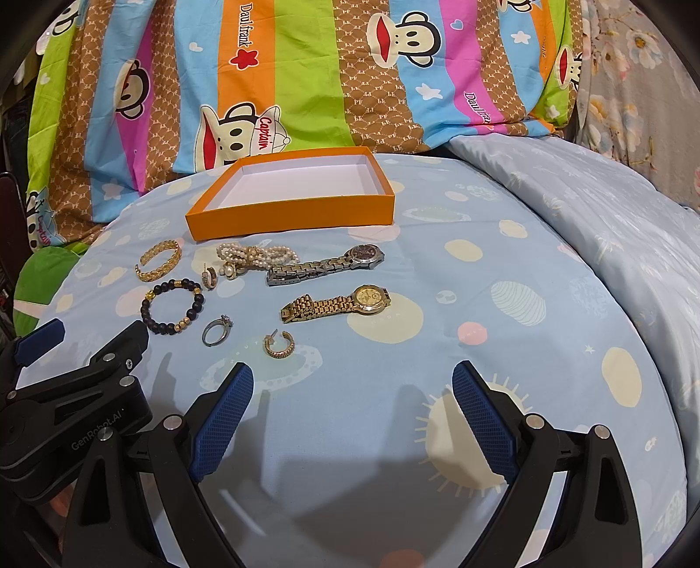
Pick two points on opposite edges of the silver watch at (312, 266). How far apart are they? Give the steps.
Actual size ≈ 9.2 cm
Endpoints: (267, 275), (383, 253)
Size in pixels = sqrt((383 - 267)^2 + (275 - 253)^2) = 118 px
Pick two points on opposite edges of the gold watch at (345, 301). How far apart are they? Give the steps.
Actual size ≈ 7.3 cm
Endpoints: (282, 308), (390, 297)
Size in pixels = sqrt((390 - 282)^2 + (308 - 297)^2) = 109 px
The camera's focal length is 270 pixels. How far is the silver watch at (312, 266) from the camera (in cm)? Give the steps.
Distance from the camera = focal length * actual size / size in pixels = 270 * 9.2 / 118 = 21.1 cm
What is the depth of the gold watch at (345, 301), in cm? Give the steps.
Distance from the camera = focal length * actual size / size in pixels = 270 * 7.3 / 109 = 18.1 cm
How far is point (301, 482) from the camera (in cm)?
10.3
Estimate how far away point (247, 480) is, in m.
0.102
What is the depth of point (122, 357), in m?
0.094
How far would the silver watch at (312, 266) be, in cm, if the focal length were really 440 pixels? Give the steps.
Distance from the camera = focal length * actual size / size in pixels = 440 * 9.2 / 118 = 34.3 cm
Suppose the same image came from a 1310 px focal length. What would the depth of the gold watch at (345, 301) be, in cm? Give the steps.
Distance from the camera = focal length * actual size / size in pixels = 1310 * 7.3 / 109 = 87.7 cm
